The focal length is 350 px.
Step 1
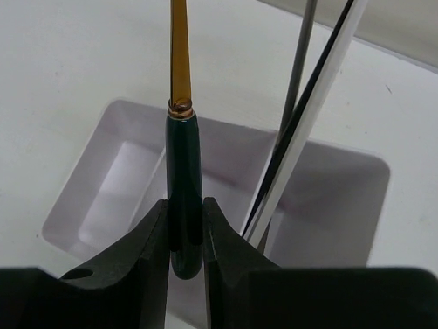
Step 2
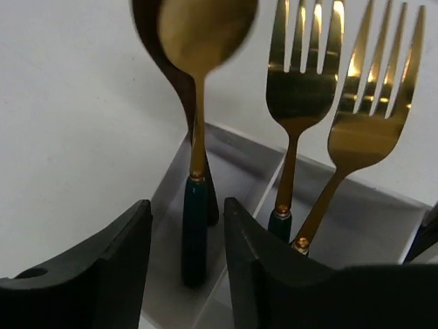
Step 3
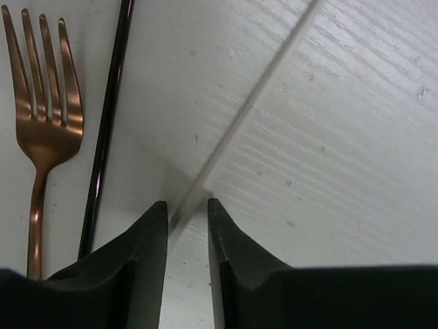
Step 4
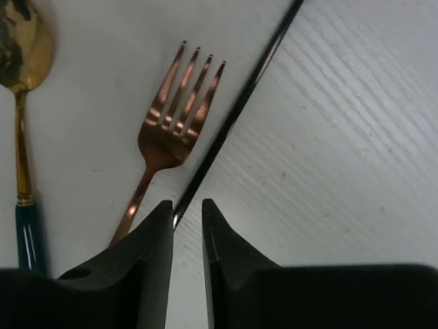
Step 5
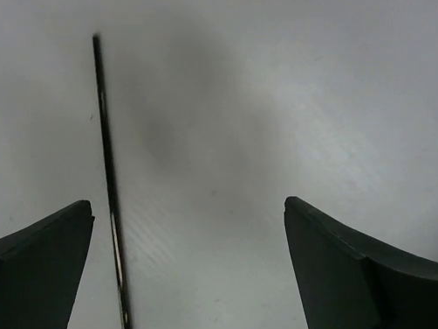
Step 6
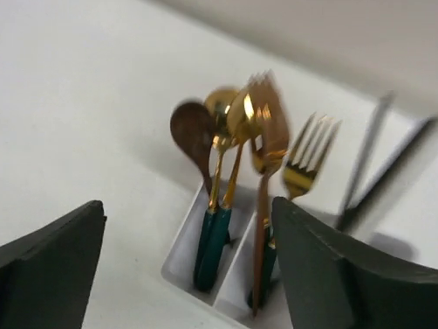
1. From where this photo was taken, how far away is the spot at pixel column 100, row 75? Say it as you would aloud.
thirty-eight centimetres
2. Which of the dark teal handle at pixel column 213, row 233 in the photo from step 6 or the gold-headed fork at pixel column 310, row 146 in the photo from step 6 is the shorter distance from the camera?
the gold-headed fork
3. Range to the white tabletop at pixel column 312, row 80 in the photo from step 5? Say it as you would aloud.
eighteen centimetres
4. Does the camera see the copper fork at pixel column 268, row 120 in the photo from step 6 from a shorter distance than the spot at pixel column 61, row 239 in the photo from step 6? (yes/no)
no
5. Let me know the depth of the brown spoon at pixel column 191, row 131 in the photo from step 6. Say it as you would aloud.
twenty-five centimetres
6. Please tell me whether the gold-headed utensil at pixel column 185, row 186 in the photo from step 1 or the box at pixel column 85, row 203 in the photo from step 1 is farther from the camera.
the box
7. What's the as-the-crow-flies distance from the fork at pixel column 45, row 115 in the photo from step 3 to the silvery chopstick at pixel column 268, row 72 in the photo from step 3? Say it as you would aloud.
nine centimetres
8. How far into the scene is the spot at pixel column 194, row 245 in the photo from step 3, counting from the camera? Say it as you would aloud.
sixteen centimetres
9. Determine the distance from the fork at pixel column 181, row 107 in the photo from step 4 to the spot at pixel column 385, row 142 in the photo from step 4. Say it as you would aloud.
ten centimetres
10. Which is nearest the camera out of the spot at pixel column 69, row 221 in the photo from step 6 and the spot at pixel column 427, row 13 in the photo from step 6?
the spot at pixel column 69, row 221 in the photo from step 6
